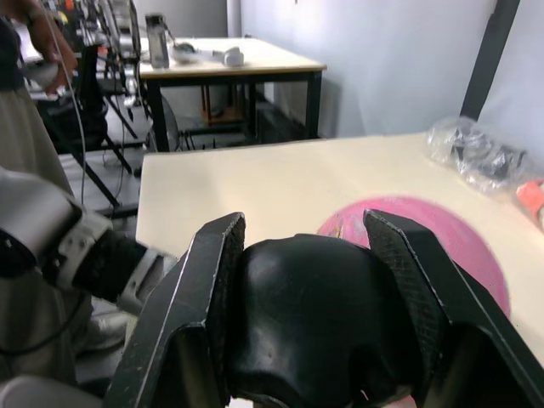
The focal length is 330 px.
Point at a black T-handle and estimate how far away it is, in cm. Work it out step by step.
Location: (306, 315)
Edges: (229, 321), (410, 321)
Apparent size = 410 - 229 = 181 px
Physical size ~ 3.8 cm
Distance = focal length * physical size / apparent size = 330 * 3.8 / 181 = 6.9 cm
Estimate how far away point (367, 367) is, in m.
0.06
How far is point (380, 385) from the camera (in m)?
0.06
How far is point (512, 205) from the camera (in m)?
0.60
